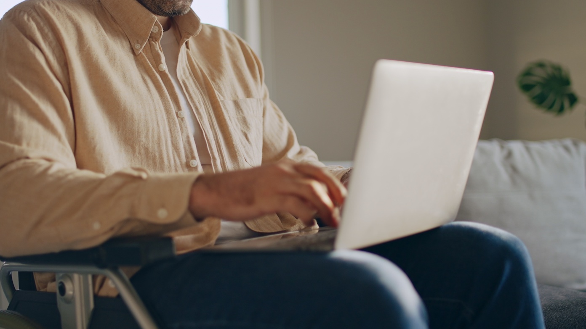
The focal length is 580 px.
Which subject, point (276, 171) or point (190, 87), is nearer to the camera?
point (276, 171)

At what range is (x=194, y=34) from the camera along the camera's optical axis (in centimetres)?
119

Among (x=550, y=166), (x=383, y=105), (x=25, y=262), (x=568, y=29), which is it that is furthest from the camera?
(x=568, y=29)

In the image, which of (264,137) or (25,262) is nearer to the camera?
(25,262)

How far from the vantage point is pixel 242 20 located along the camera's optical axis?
3.01m

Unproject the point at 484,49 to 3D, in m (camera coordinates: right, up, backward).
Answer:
(1.18, 0.71, -3.63)

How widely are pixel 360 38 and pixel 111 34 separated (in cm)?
234

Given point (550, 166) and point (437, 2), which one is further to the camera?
point (437, 2)

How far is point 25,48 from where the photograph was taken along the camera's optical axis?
86 centimetres

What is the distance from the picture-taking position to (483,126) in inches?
144

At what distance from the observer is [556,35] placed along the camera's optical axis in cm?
323

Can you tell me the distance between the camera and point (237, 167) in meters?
1.14

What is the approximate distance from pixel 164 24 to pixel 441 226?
69 cm

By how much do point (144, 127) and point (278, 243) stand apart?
338mm

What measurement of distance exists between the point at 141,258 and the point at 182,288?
76 mm

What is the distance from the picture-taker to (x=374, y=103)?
619 millimetres

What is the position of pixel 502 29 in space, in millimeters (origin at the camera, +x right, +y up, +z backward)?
(1252, 810, -3551)

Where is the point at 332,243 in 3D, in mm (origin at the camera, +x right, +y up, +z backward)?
(48, -96, -707)

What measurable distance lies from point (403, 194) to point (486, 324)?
0.95ft

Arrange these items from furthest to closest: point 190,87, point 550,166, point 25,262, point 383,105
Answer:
point 550,166, point 190,87, point 25,262, point 383,105

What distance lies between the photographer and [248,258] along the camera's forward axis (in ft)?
2.27

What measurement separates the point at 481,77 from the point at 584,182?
1.29 meters

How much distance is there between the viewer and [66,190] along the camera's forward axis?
704mm
